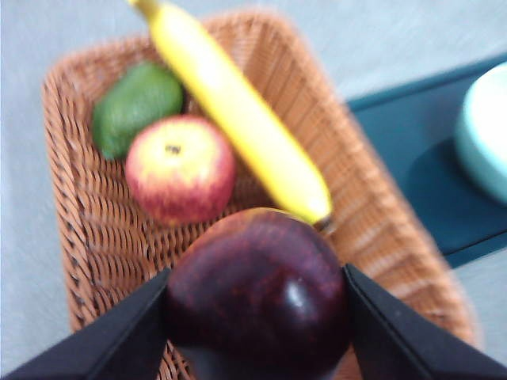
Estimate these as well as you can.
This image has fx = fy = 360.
Trimming the image upward from its lower edge, which of the green fruit at pixel (136, 96) or the red-orange fruit at pixel (181, 167) is the first to be trimmed off? Answer: the red-orange fruit
Which side of the frame, left or right, would you cut away to lose the yellow banana while keeping the green fruit at pixel (136, 96)? Answer: right
From the camera's viewpoint, should the green fruit at pixel (136, 96) be moved left or right to close the sideways gap to the plum? Answer: right
If a portrait-mode effect kept the foreground crisp and blurred the background, which of the plum or the yellow banana would end up sharper? Answer: the plum
